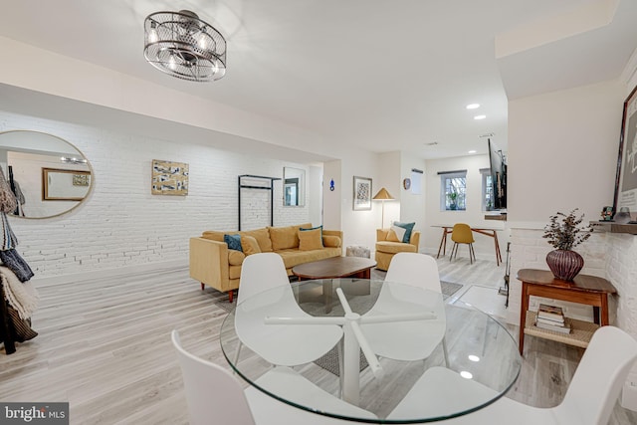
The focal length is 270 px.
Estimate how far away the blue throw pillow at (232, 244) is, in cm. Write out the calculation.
Opposite edges: (223, 241), (241, 241)
True size: about 23.8 cm
Apparent size = 241 - 223 = 18 px
Depth = focal length * true size / apparent size = 270 * 23.8 / 18 = 357.0 cm
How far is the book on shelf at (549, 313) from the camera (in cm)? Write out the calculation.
Opposite edges: (537, 312), (564, 316)
True size: about 20.8 cm
Apparent size = sqrt((564 - 537)^2 + (316 - 312)^2) = 27 px
Depth = focal length * true size / apparent size = 270 * 20.8 / 27 = 208.0 cm
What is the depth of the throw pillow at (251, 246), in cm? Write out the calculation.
Opposite edges: (250, 235), (250, 255)
True size: about 26.8 cm
Apparent size = 255 - 235 = 20 px
Depth = focal length * true size / apparent size = 270 * 26.8 / 20 = 361.8 cm
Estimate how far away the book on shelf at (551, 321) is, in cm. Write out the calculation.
Opposite edges: (535, 321), (565, 321)
True size: about 22.9 cm
Apparent size = 565 - 535 = 30 px
Depth = focal length * true size / apparent size = 270 * 22.9 / 30 = 206.1 cm
